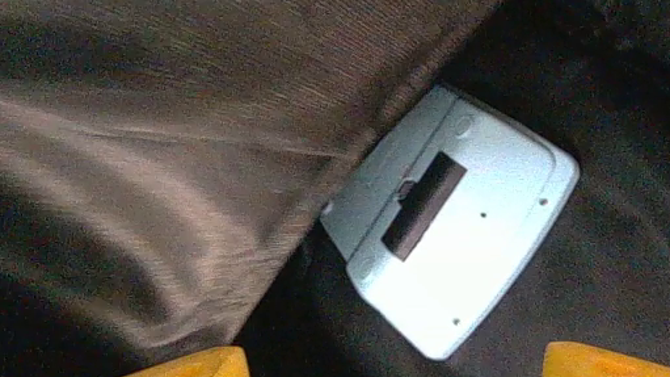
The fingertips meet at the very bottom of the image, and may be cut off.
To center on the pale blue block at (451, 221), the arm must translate right.
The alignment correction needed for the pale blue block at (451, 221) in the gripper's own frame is 1.1 inches right and 1.9 inches down.
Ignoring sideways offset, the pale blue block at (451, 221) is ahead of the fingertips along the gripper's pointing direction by 5.4 inches.
